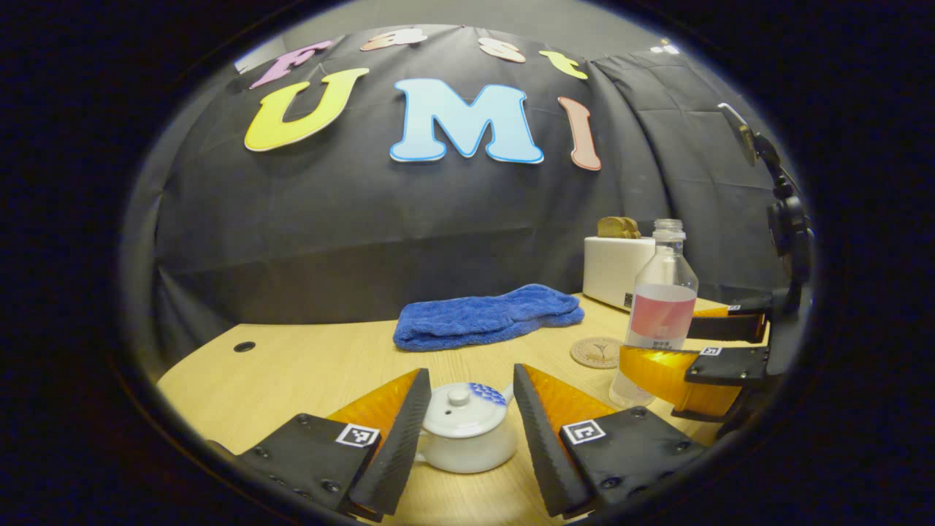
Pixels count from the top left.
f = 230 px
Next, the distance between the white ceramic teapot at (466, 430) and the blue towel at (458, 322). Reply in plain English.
Roughly 11.5 inches.
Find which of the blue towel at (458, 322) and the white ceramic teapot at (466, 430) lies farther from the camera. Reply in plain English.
The blue towel is more distant.
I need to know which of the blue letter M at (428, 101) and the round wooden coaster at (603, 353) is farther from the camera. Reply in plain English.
That's the blue letter M.
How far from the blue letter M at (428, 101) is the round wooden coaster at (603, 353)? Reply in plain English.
My estimate is 28.0 inches.
